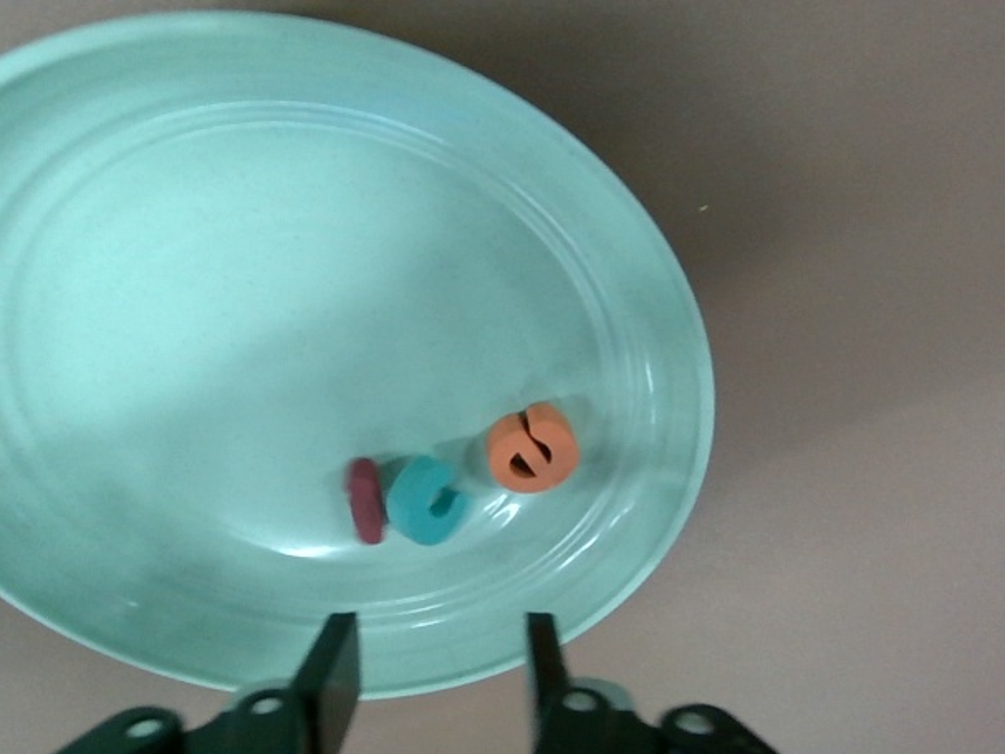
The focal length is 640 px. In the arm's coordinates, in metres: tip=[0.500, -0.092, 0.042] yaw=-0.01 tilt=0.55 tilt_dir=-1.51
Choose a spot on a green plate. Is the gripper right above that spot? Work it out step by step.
Green plate: at (129, 299)
Where the gripper would land: (439, 555)
Error right in the picture ≈ -0.068 m
Error up in the picture ≈ 0.080 m
Picture right, in the arm's axes = (cos(yaw), sin(yaw)) = (cos(-0.01), sin(-0.01)) = (1.000, -0.010)
Picture up, in the arm's axes = (-sin(yaw), cos(yaw)) = (0.010, 1.000)
Move = error right × picture right + error up × picture up = -0.068 × (1.000, -0.010) + 0.080 × (0.010, 1.000) = (-0.067, 0.081) m
Target = tip + move = (0.500, -0.092) + (-0.067, 0.081) = (0.433, -0.011) m
Distance to move = √((-0.067)² + 0.081²) = 0.105 m
Lined up (within 0.02 m)? 0.105 ≥ 0.02, so no
